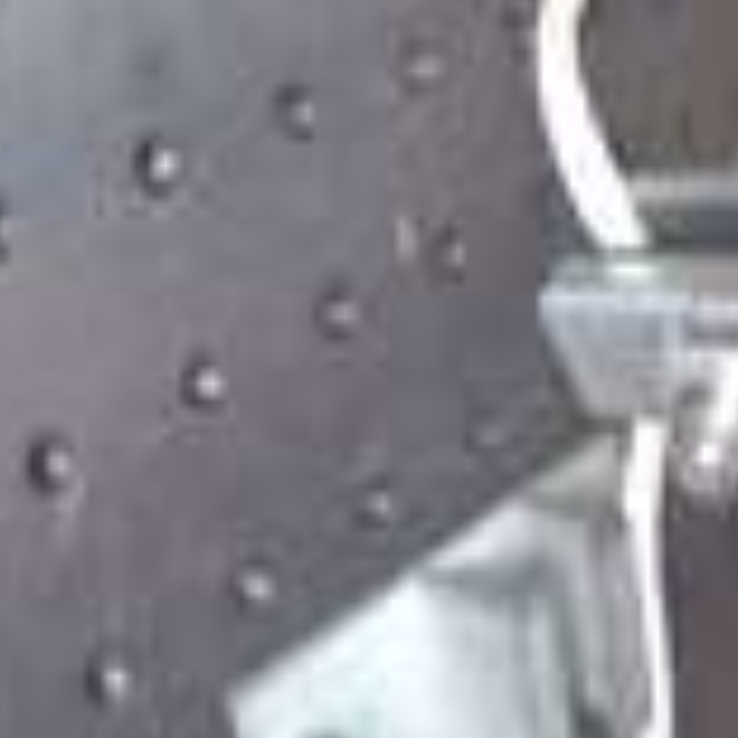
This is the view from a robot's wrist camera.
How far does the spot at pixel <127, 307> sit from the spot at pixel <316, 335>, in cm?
3.1
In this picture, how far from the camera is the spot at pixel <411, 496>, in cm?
16.6
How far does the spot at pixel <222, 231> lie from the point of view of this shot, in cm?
14.5
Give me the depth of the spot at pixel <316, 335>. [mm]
155
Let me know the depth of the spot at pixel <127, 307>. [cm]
13.7
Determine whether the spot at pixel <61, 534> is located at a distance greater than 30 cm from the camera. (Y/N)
N.
